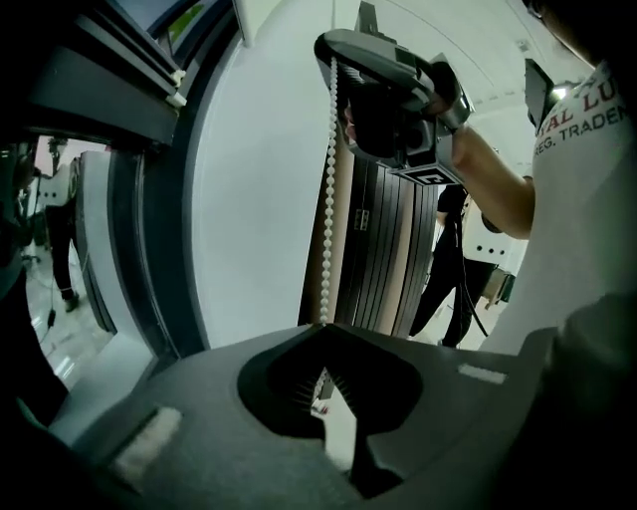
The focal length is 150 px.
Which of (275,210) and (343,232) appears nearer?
(275,210)

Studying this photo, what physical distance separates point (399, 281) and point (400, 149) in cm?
51.3

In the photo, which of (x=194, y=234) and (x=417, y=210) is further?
(x=417, y=210)

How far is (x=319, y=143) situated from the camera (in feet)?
0.823

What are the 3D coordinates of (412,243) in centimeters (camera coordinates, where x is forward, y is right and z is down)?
(50.8, 34.7, -3.5)

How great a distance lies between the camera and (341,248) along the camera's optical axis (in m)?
0.366

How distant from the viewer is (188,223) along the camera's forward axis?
232 millimetres

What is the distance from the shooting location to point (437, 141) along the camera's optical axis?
9.8 centimetres

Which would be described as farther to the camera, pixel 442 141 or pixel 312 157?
pixel 312 157

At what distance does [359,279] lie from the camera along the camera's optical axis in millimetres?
416

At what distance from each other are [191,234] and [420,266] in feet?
2.459

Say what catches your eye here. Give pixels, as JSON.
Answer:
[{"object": "chain", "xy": [329, 190]}]

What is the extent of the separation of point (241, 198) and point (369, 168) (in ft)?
0.953

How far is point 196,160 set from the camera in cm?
20.4

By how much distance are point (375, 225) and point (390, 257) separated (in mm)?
132

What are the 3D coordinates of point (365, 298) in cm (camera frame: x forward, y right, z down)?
(48.1, 15.5, 15.2)

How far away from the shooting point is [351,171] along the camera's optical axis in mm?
319

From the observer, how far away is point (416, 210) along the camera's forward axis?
0.476 meters
